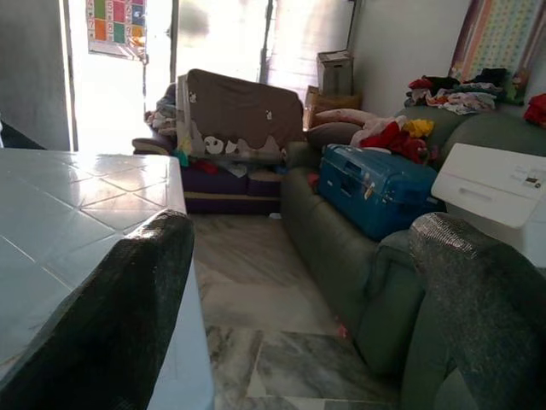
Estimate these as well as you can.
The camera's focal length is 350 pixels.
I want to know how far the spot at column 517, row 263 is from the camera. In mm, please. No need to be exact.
about 70 millimetres

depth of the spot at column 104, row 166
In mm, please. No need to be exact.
about 734 millimetres

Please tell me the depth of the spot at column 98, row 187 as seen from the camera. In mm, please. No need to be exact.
about 613 millimetres

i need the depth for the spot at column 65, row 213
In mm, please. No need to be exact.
about 494 millimetres

